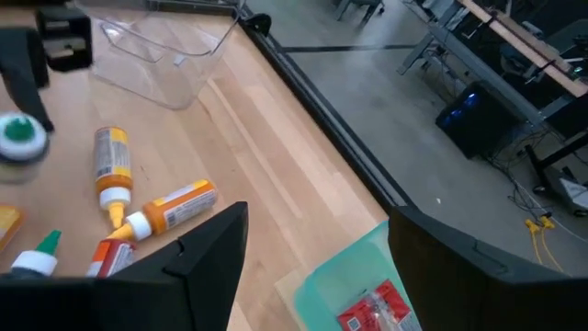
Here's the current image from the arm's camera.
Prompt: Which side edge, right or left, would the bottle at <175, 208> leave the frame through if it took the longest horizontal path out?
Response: right

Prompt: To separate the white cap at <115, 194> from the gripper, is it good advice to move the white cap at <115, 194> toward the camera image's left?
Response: yes

